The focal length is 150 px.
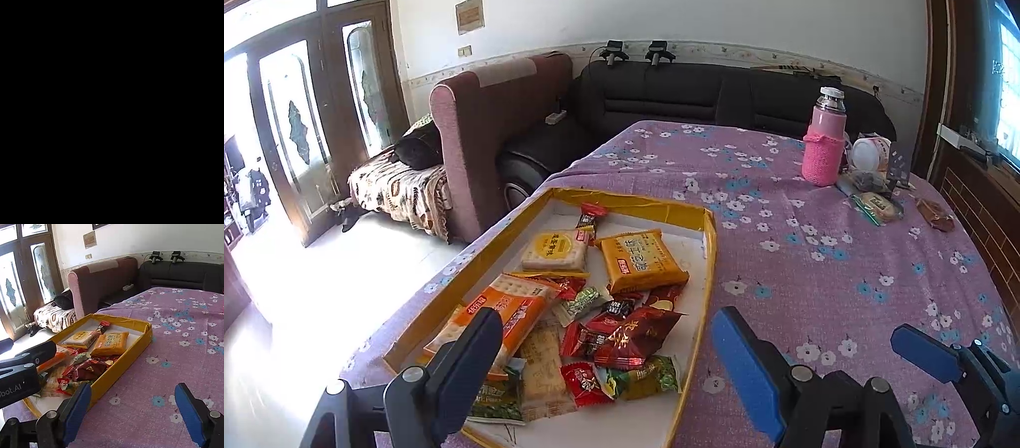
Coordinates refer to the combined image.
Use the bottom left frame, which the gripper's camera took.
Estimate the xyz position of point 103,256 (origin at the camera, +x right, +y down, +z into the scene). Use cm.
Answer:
(-17.7, -134.8, 225.9)

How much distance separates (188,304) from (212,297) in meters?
0.150

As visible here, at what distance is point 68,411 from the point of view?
0.257 feet

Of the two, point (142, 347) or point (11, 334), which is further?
point (11, 334)

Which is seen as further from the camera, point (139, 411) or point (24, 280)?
point (24, 280)

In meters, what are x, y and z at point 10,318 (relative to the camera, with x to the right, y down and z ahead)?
(-2.120, -0.388, 2.560)

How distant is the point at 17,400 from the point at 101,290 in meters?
1.594

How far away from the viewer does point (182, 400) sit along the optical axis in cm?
9.0

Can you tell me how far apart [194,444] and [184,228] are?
1936mm

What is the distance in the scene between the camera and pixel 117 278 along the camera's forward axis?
1.685 m

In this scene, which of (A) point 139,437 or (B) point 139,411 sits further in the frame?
(B) point 139,411

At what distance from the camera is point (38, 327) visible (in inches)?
108.13

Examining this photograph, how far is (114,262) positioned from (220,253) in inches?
48.81

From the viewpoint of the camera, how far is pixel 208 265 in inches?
47.05

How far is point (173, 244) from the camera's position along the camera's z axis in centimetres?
145.9

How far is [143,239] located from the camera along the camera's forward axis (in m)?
1.663

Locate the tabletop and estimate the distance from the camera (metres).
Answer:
[200, 363], 0.260 metres

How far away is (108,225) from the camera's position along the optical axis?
6.129 feet
